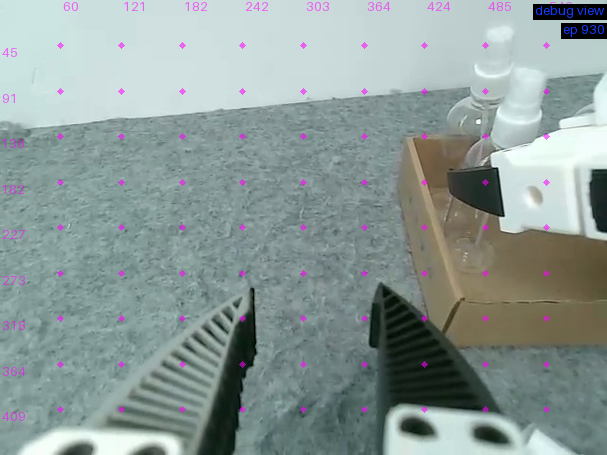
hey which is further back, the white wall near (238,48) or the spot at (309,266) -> the white wall near (238,48)
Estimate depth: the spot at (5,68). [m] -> 0.464 m
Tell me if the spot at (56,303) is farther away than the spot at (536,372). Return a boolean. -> true
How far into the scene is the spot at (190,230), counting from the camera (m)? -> 0.367 m
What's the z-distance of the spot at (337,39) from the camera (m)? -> 0.496 m
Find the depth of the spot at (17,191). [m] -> 0.411 m
